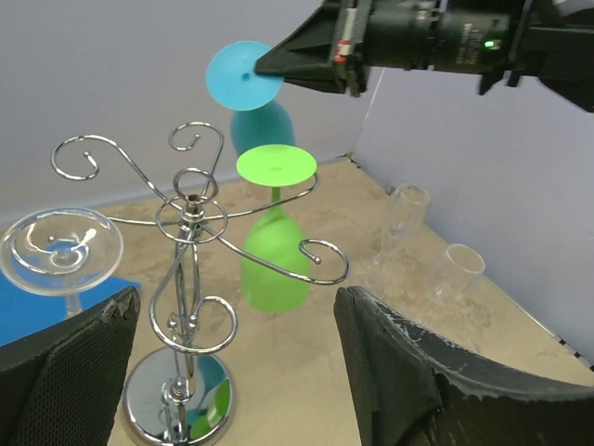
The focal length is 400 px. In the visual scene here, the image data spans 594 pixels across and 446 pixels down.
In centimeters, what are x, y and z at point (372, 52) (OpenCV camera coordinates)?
(6.3, -14.4, 34.3)

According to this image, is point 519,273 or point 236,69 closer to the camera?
point 236,69

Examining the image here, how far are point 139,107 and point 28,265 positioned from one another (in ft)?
1.800

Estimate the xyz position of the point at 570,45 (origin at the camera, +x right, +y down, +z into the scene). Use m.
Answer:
(0.184, -0.119, 0.283)

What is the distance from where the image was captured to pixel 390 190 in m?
1.020

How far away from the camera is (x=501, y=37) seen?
0.308 m

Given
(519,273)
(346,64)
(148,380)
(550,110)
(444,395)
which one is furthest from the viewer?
(519,273)

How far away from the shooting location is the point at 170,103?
72.9cm

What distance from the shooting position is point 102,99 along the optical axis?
0.649 meters

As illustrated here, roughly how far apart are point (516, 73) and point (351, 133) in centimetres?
81.5

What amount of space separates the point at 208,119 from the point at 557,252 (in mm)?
726

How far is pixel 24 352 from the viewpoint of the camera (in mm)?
80

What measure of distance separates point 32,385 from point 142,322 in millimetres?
556

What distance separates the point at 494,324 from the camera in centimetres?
76.4

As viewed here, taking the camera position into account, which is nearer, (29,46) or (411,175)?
(29,46)

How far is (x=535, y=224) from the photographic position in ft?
2.668

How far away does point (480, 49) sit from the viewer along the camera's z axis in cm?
31.6

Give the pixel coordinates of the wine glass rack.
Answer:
(187, 222)
